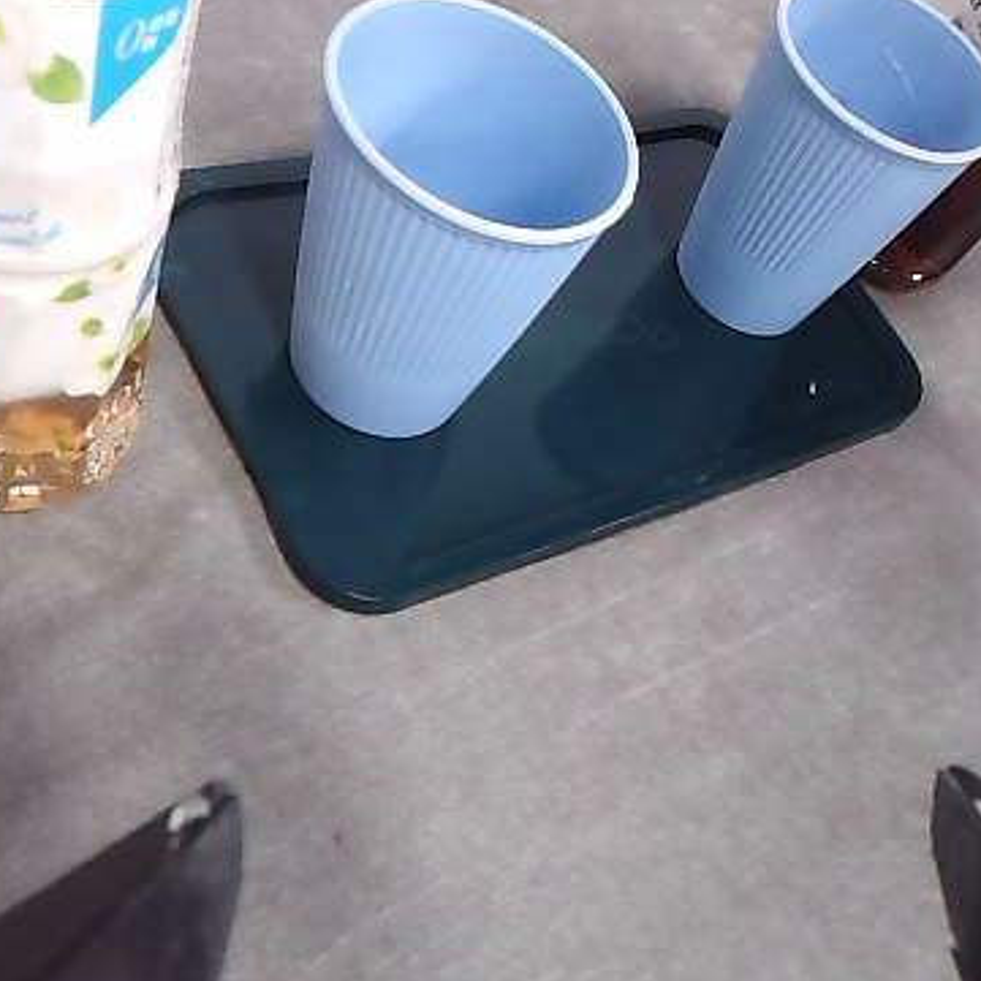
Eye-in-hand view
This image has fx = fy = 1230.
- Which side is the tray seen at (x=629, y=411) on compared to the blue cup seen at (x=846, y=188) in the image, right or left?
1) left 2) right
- 1
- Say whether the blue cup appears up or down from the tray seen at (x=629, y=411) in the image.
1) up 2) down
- 1
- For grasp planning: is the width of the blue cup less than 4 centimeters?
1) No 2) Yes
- 1
